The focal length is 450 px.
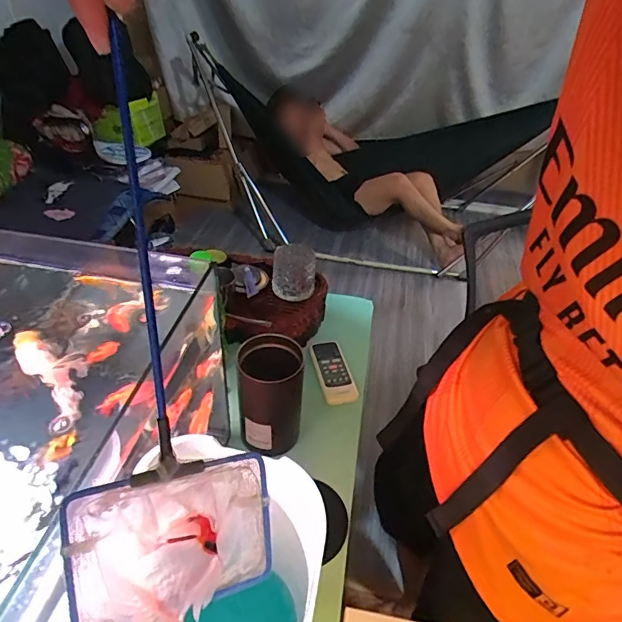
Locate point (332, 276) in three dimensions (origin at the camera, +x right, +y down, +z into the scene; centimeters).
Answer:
(11.2, -17.7, 231.4)

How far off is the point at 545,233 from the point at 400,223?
2.529 meters

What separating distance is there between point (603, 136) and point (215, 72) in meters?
2.553

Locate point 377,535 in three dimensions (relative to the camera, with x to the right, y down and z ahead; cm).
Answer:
(18.7, 63.4, 127.4)

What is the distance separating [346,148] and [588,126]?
266.5 cm

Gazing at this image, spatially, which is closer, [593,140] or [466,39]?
[593,140]

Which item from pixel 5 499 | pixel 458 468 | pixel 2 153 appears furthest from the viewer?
pixel 2 153

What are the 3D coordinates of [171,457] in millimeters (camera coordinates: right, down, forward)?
(-70, 74, 227)

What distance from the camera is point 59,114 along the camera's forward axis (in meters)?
2.123

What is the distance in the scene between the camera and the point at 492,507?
393 millimetres

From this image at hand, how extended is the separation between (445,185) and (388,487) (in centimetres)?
224.0

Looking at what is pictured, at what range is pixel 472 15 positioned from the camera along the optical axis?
2.352 m

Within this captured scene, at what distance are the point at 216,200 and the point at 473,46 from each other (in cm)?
163.2

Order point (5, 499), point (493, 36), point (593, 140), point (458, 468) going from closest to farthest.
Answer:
1. point (593, 140)
2. point (5, 499)
3. point (458, 468)
4. point (493, 36)

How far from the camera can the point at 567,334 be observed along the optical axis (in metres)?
0.343

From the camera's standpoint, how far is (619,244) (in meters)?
0.265

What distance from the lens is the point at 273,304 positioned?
864 mm

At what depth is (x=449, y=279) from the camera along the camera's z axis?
7.633ft

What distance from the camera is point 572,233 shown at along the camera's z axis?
0.283 meters

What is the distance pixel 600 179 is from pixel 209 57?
251.5 cm

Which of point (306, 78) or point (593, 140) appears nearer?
point (593, 140)

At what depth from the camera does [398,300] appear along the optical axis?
220.3cm

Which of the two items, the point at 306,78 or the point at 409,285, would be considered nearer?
the point at 409,285
